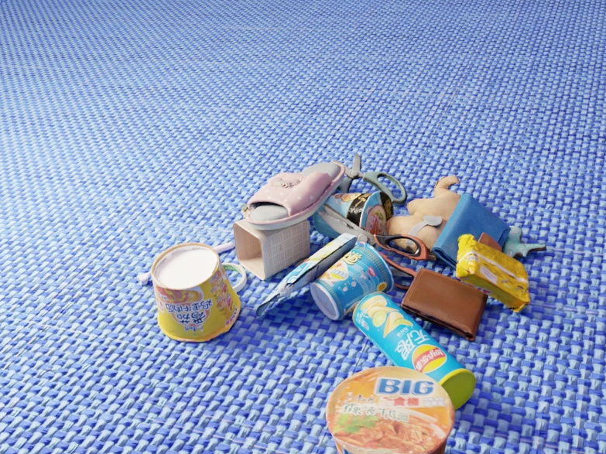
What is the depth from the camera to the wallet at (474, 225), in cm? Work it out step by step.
Opposite edges: (489, 209), (450, 266)
Real span parallel to the image plane ~ 11.7 cm
Span in the image = sqrt((489 - 450)**2 + (266 - 209)**2) = 69 px
Focal length ~ 710 px
Depth = focal length * real span / span in the image = 710 * 11.7 / 69 = 120.4 cm
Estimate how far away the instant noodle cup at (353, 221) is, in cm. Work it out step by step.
Opposite edges: (313, 215), (391, 215)
Real span parallel to the image plane ~ 14.2 cm
Span in the image = 391 - 313 = 78 px
Depth = focal length * real span / span in the image = 710 * 14.2 / 78 = 129.3 cm
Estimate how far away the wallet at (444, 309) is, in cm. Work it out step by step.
Opposite edges: (410, 285), (481, 318)
Real span parallel to the image plane ~ 12.2 cm
Span in the image = sqrt((481 - 410)**2 + (318 - 285)**2) = 78 px
Depth = focal length * real span / span in the image = 710 * 12.2 / 78 = 111.1 cm
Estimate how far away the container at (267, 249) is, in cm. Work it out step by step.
Opposite edges: (235, 249), (310, 249)
Real span parallel to the image plane ~ 13.2 cm
Span in the image = 310 - 235 = 75 px
Depth = focal length * real span / span in the image = 710 * 13.2 / 75 = 125.0 cm
